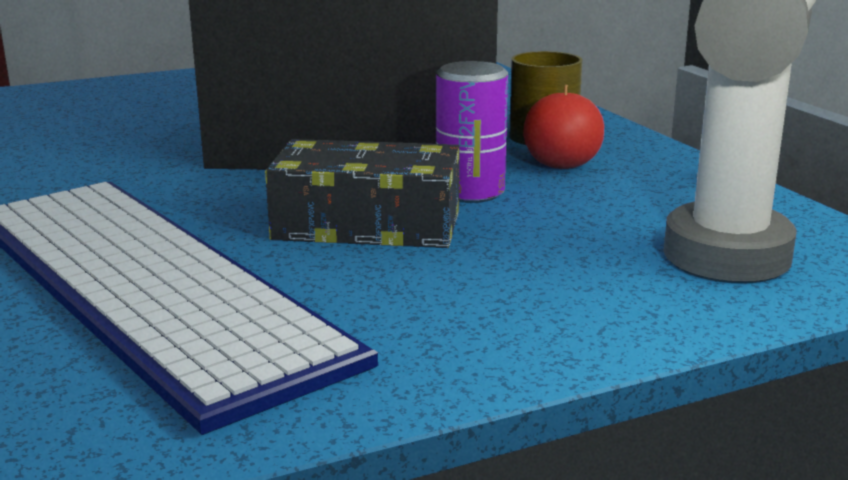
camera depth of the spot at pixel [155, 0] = 447.4cm
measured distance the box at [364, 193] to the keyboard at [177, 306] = 19.9cm
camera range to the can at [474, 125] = 93.8cm
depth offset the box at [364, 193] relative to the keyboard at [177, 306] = 12.7cm
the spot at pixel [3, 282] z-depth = 81.3cm
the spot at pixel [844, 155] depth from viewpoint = 256.7cm
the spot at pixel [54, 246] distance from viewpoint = 83.6cm
